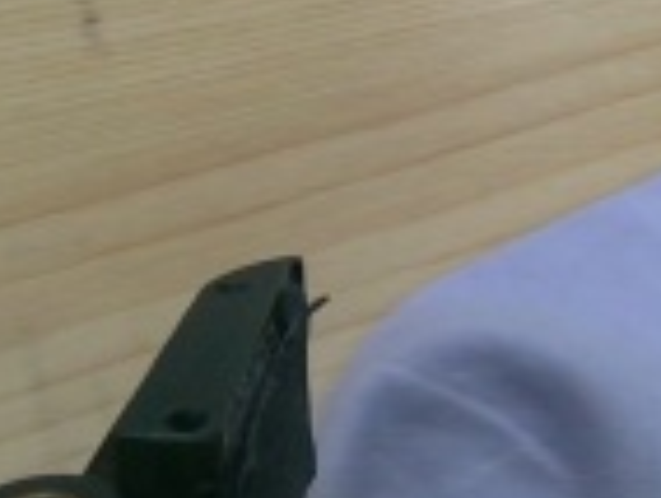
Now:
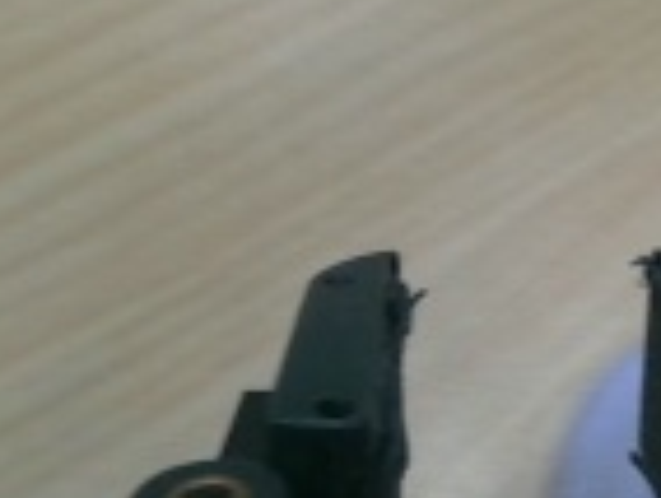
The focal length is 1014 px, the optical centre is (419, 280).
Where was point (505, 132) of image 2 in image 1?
out of view
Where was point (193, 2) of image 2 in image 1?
out of view
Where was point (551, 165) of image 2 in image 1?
out of view
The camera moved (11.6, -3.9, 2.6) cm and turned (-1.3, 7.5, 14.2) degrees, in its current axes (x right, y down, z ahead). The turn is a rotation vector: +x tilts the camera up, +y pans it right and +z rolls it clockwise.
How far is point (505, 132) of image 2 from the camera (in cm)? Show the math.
Same point in image 1: out of view, so can't triangulate
Depth by eye ≈ 19.0 cm
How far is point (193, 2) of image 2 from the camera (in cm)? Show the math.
Same point in image 1: out of view, so can't triangulate
Depth by eye ≈ 20.2 cm
